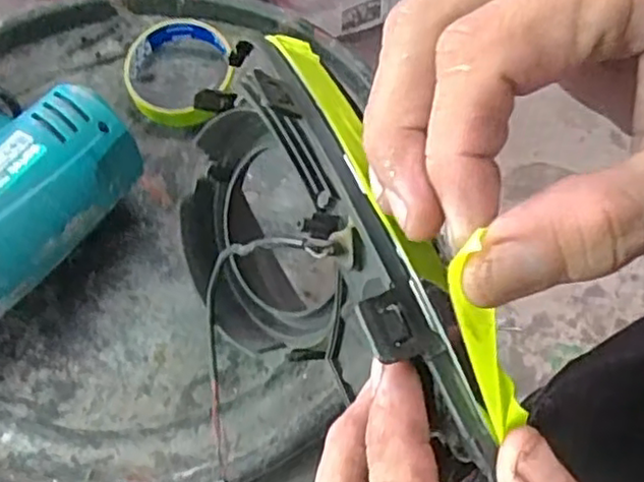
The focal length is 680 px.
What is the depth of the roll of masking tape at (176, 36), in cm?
52.2
